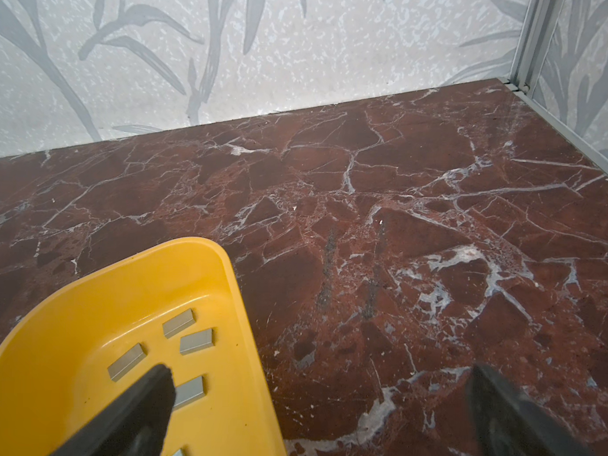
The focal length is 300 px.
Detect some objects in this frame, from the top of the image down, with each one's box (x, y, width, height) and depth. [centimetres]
gray rectangular block: [163, 309, 32, 29], 26.7 cm
gray rectangular block: [180, 328, 33, 27], 24.9 cm
gray rectangular block: [108, 343, 38, 39], 24.5 cm

